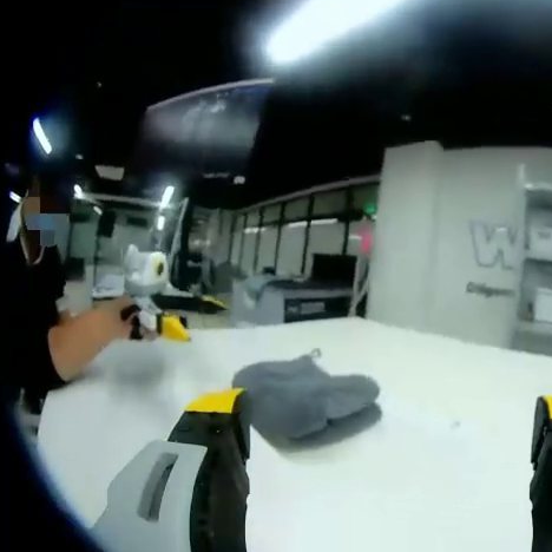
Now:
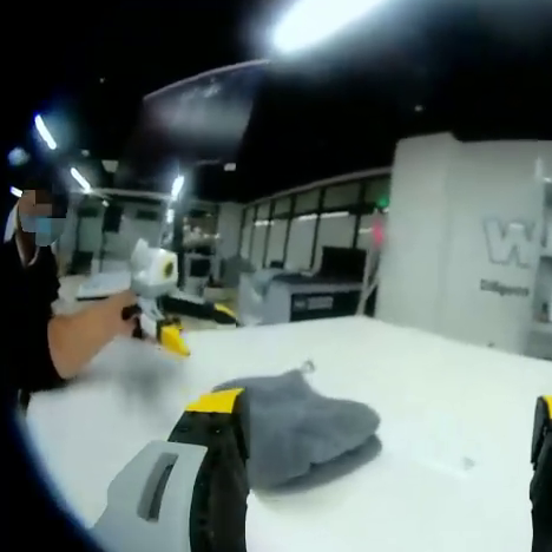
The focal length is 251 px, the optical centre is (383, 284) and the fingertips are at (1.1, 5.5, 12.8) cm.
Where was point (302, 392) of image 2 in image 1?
[312, 371]
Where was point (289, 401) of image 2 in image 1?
[303, 377]
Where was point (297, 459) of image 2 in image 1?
[318, 415]
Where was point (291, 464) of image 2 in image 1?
[313, 419]
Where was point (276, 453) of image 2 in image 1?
[299, 411]
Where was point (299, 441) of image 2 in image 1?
[318, 401]
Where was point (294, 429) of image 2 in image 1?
[313, 393]
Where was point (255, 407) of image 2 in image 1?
[273, 381]
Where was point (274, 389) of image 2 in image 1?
[288, 369]
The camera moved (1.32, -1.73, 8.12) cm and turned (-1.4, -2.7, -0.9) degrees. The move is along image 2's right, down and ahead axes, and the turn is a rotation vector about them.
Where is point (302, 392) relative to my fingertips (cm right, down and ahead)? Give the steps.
Same point in image 1: (312, 371)
Lens distortion: too large to triangulate
Depth by eye ≈ 31.2 cm
Right of the camera ≈ -11.2 cm
Down from the camera ≈ 15.0 cm
Offset = (right, down, depth) - fingertips = (-11.2, 15.0, 31.2) - (1.1, 5.5, 12.8) = (-12.3, 9.5, 18.4) cm
Between the fingers? no
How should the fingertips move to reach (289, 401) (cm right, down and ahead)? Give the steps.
Same point in image 1: (303, 377)
Lens distortion: too large to triangulate
Depth by eye ≈ 27.8 cm
Right of the camera ≈ -11.9 cm
Down from the camera ≈ 15.0 cm
Offset = (right, down, depth) - fingertips = (-11.9, 15.0, 27.8) - (1.1, 5.5, 12.8) = (-13.0, 9.5, 15.0) cm
Between the fingers? no
